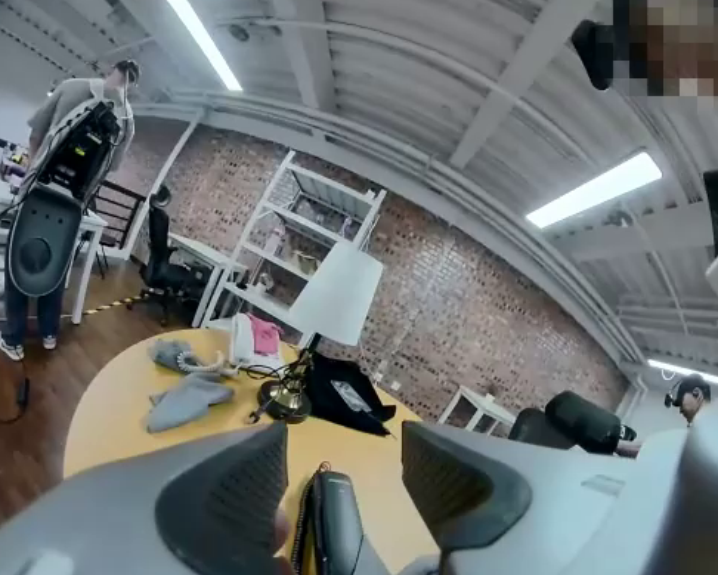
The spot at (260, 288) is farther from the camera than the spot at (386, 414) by 1.7 m.
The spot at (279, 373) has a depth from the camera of 0.5 m.
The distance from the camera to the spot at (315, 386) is 0.6 m.
